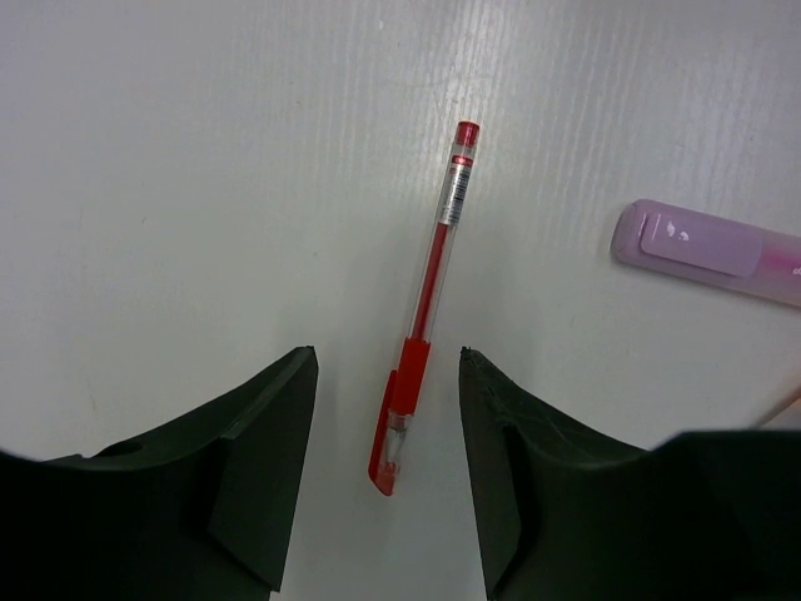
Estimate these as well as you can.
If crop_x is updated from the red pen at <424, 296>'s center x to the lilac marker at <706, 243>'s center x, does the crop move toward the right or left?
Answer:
Right.
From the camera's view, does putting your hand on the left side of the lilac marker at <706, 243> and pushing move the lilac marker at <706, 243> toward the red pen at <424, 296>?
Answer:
No.
